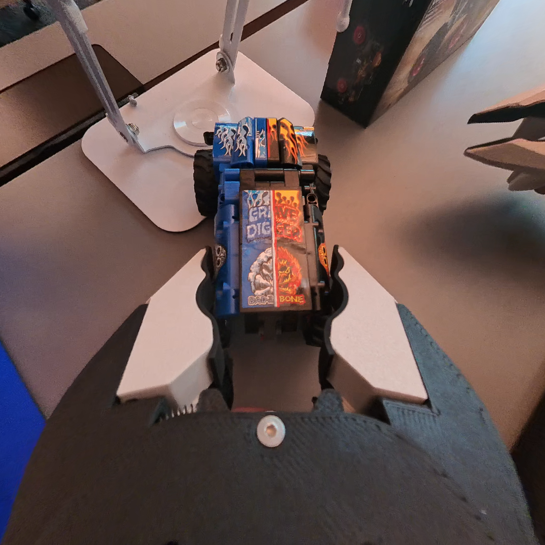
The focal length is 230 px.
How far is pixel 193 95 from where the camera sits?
0.264 metres

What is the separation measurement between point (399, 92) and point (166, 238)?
0.305 meters

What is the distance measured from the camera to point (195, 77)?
274 millimetres

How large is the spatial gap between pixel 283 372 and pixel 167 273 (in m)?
0.139

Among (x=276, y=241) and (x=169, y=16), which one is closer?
(x=276, y=241)

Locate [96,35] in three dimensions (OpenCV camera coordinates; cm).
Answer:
(-22.4, -30.1, 29.0)

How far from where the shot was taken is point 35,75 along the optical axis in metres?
0.269

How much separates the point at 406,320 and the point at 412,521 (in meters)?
0.056

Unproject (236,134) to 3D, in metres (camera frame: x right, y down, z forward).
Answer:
(-0.024, -0.092, 0.151)

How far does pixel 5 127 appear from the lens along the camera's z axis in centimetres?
24.8

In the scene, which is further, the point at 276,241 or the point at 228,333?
the point at 228,333

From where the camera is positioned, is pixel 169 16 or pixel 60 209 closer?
pixel 60 209

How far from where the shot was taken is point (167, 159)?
24.3 centimetres

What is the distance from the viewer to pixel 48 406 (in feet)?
0.593

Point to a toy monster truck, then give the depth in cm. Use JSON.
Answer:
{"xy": [272, 236], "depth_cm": 12.2}

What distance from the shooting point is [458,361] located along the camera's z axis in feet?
0.674

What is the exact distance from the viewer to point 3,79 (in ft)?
0.869

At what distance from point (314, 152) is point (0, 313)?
292 mm
